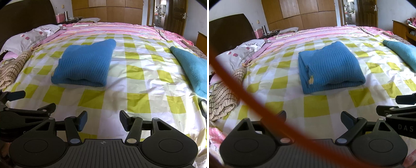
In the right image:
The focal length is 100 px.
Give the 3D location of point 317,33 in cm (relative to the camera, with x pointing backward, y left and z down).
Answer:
(-81.9, -4.7, -54.9)

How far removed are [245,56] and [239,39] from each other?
2.202ft

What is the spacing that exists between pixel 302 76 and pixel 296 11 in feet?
7.399

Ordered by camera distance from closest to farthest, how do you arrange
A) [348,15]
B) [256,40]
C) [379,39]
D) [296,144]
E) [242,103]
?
[296,144] < [242,103] < [379,39] < [256,40] < [348,15]

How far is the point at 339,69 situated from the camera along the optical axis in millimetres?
225

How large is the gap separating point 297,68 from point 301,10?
216.9cm

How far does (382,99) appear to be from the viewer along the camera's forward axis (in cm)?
18.8

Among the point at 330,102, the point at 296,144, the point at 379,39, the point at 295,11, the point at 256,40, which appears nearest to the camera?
the point at 296,144

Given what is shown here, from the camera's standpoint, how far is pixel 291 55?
1.477 ft

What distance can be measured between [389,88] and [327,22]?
2335mm

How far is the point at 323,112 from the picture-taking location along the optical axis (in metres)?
0.198

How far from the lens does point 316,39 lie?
620mm

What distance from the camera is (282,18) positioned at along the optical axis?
1.709 meters

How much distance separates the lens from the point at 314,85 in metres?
0.214

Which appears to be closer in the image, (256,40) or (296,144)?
(296,144)

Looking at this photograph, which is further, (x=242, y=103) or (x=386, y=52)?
(x=386, y=52)

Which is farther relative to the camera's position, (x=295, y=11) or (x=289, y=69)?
(x=295, y=11)

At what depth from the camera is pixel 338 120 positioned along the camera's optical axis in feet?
0.590

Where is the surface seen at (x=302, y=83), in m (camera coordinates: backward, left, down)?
(-0.259, 0.027, -0.018)

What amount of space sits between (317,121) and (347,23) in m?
5.530

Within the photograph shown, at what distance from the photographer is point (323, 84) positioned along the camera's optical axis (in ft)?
0.712

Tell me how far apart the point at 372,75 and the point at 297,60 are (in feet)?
0.962

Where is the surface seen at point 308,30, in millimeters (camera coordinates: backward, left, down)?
(-1070, 55, -760)
